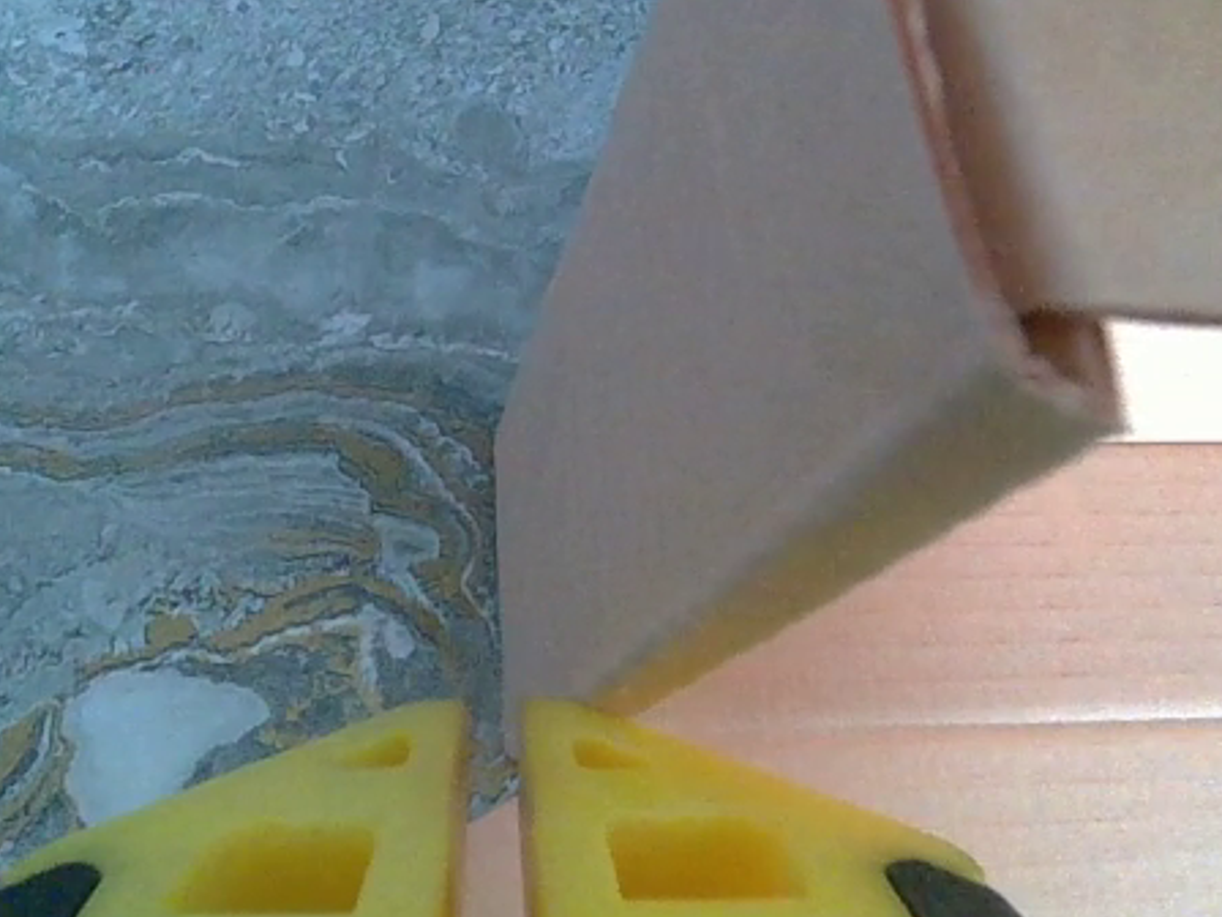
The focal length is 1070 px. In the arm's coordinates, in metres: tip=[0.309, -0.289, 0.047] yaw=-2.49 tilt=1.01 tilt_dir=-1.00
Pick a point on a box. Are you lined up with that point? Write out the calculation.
Box: at (759, 331)
Spot straight below the gripper: (458, 814)
Error right in the image ≈ 0.009 m
Error up in the image ≈ 0.013 m
Image right, in the arm's axes = (cos(yaw), sin(yaw)) = (cos(-2.49), sin(-2.49)) = (-0.795, -0.606)
Image up, in the arm's axes = (-sin(yaw), cos(yaw)) = (0.606, -0.795)
Move = error right * image right + error up * image up = 0.009 * (-0.795, -0.606) + 0.013 * (0.606, -0.795) = (0.001, -0.016) m
New position = tip + move = (0.309, -0.289) + (0.001, -0.016) = (0.310, -0.305) m
Length of the move = sqrt(0.001^2 + (-0.016)^2) = 0.016 m
Lined up (within 0.02 m)? 0.016 < 0.02, so yes
